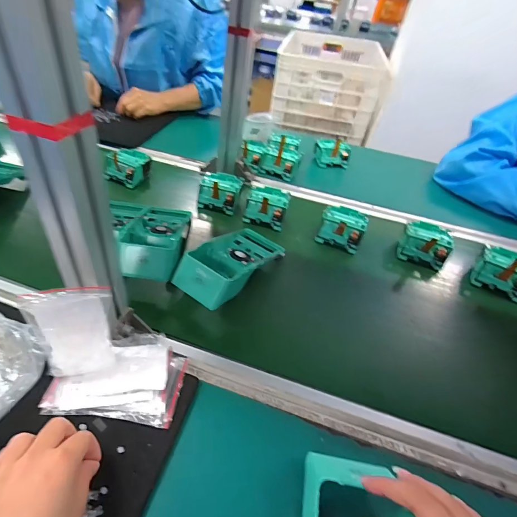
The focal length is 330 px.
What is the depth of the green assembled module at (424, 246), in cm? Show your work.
Endpoints: (401, 236), (451, 252)
True size ≈ 9.3 cm
Apparent size = √((451 − 401)² + (252 − 236)²) = 52 px
Depth = focal length × true size / apparent size = 330 × 9.3 / 52 = 59.0 cm
